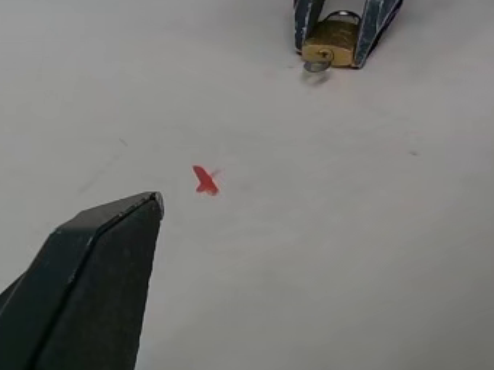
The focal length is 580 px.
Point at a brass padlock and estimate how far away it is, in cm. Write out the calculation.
Pixel: (329, 45)
Edge pixels: (304, 42), (355, 42)
Size in the image = 355 - 304 = 51 px
True size ≈ 2.2 cm
Distance = focal length · true size / size in the image = 580 · 2.2 / 51 = 25.0 cm
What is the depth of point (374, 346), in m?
0.151
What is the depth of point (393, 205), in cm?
19.1
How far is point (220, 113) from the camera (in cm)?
22.1
